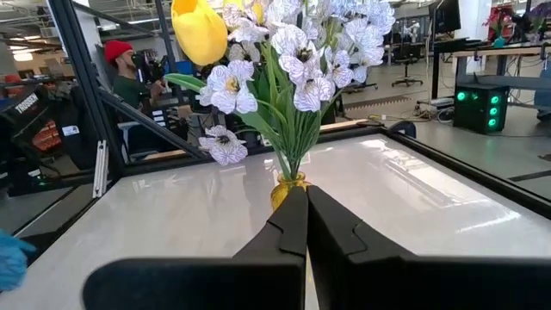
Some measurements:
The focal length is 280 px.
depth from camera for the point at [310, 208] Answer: Maybe 8.8 centimetres.
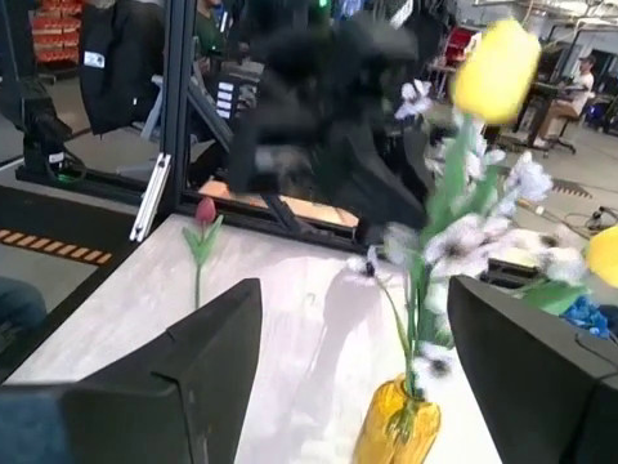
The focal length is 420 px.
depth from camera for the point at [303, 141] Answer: Maybe 24.9 centimetres.
